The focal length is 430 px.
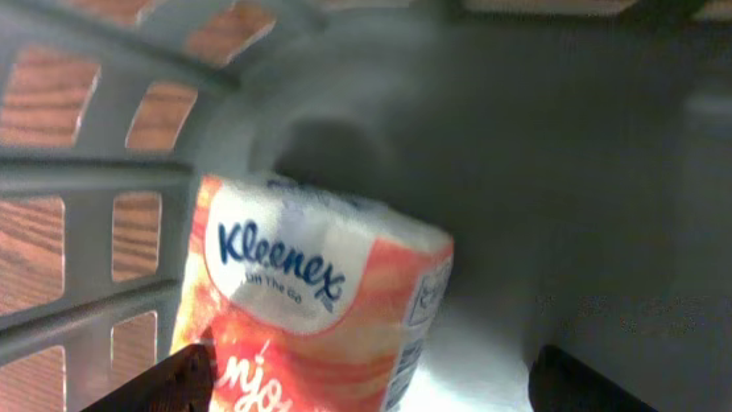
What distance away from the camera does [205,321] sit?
9.2 cm

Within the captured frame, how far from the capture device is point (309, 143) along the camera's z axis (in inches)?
4.30

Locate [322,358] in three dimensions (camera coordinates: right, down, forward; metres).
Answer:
(-0.009, 0.030, 0.083)

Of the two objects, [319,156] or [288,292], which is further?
[319,156]

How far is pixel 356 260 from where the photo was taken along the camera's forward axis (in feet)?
0.262

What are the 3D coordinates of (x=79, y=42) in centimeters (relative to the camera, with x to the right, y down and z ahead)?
(-5.0, -2.8, 7.5)

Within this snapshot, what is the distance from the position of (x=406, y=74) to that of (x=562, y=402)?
7.5 centimetres

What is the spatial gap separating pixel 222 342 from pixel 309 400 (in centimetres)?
2.2

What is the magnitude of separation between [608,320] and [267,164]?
0.090 meters

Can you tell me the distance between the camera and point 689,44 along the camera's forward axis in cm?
8.1

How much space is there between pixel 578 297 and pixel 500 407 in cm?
3.3

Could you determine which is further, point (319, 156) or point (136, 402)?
point (319, 156)

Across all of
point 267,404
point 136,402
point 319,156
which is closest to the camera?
point 136,402

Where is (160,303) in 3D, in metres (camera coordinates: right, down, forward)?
(-0.055, 0.026, 0.114)

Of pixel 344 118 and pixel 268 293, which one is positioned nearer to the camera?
pixel 268 293

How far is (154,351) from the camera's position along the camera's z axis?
11.8 cm

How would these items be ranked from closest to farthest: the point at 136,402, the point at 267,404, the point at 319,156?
the point at 136,402 → the point at 267,404 → the point at 319,156

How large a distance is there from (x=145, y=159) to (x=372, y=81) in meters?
0.056

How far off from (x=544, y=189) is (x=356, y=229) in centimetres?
4.4

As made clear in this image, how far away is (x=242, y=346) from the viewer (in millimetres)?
89

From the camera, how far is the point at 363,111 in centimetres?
10.4

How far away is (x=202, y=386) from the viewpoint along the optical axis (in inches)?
3.59

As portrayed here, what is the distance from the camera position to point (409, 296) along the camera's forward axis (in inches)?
3.24
